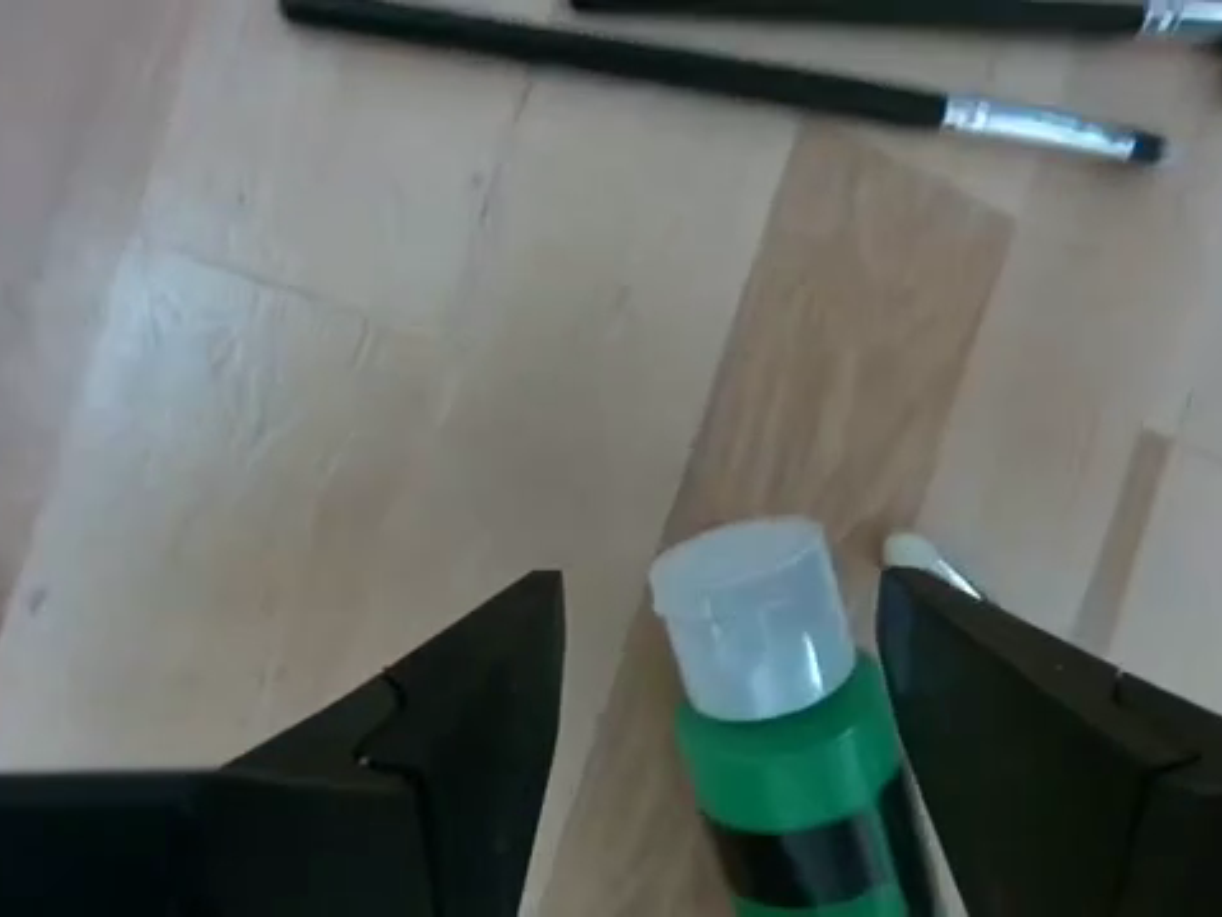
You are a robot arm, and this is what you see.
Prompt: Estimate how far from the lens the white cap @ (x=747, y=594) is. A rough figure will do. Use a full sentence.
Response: In camera coordinates, the white cap @ (x=747, y=594) has a depth of 11 cm.

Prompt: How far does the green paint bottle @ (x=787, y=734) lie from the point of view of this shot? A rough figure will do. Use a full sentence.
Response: From the viewpoint of this photo, the green paint bottle @ (x=787, y=734) is 11 cm away.

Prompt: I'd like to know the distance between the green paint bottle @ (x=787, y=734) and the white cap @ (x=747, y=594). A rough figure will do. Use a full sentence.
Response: The distance from the green paint bottle @ (x=787, y=734) to the white cap @ (x=747, y=594) is 2 cm.

